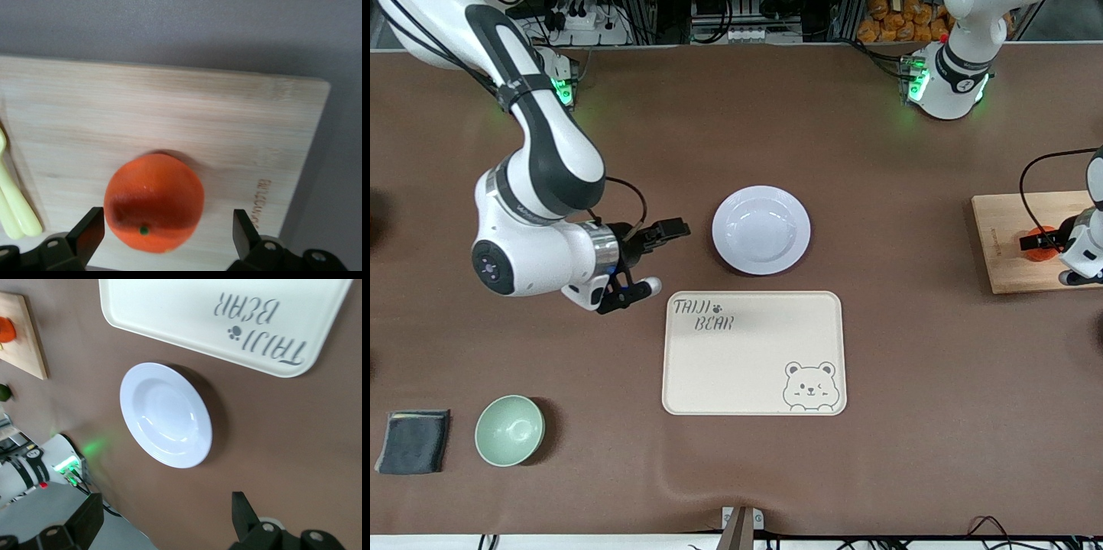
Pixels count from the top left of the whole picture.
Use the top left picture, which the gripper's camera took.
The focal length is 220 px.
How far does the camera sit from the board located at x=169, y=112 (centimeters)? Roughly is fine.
Approx. 17 cm

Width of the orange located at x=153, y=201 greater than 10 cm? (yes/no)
No

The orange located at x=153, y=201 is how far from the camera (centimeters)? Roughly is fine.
Approx. 15 cm

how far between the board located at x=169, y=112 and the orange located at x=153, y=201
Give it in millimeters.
Approx. 67 mm

